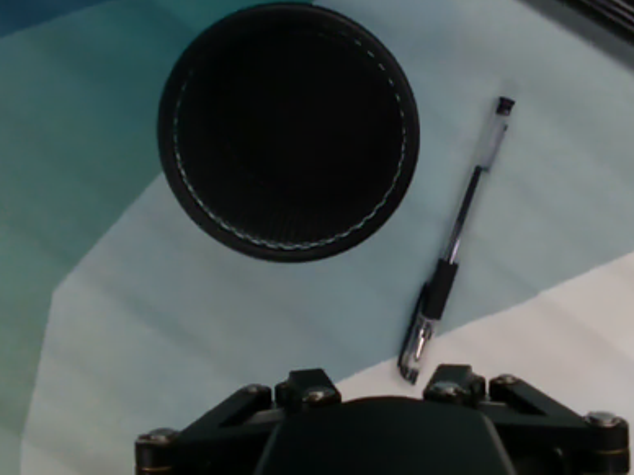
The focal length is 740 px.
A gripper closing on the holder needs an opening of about 9.1 cm.
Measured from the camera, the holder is 34.8 cm away.
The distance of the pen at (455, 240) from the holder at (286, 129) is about 9.9 cm.
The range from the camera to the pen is 36.6 cm.
